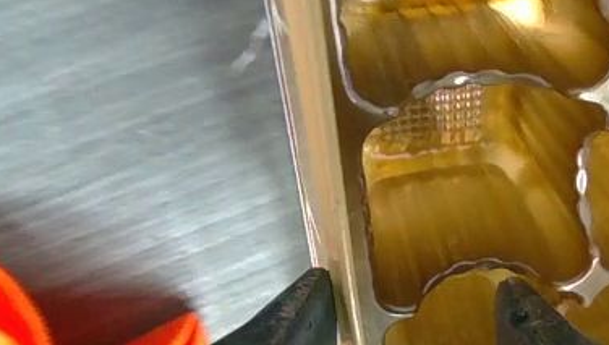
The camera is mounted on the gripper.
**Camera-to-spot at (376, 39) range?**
139 mm

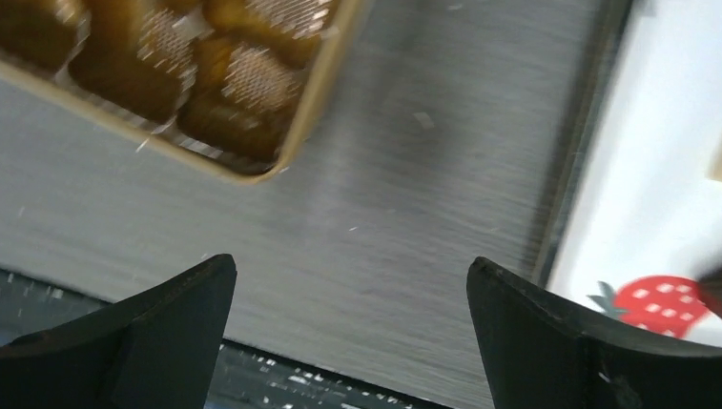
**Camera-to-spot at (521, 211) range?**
216 mm

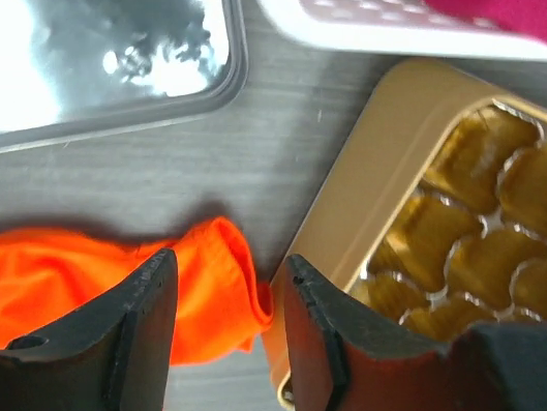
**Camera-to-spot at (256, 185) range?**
226 mm

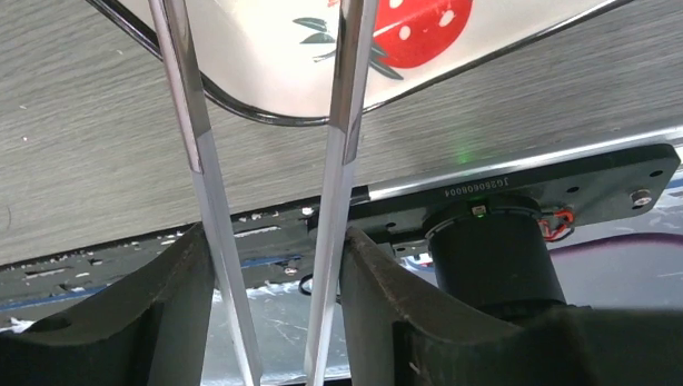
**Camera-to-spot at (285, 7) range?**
156 mm

